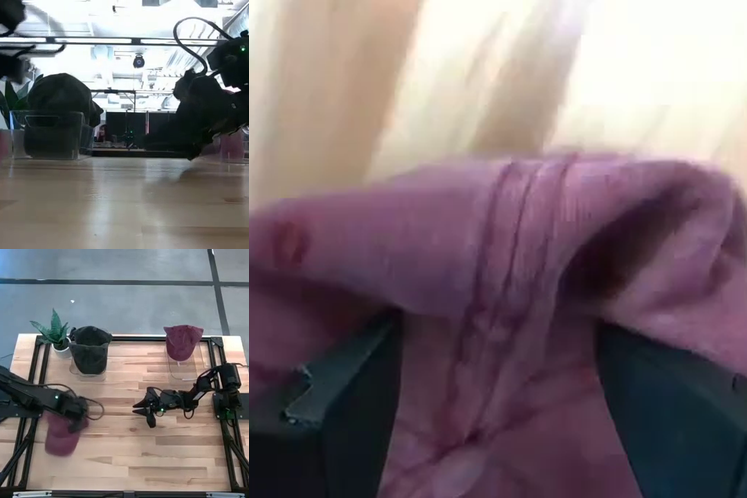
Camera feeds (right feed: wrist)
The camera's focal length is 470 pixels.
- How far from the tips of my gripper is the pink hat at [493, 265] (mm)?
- 20 millimetres.
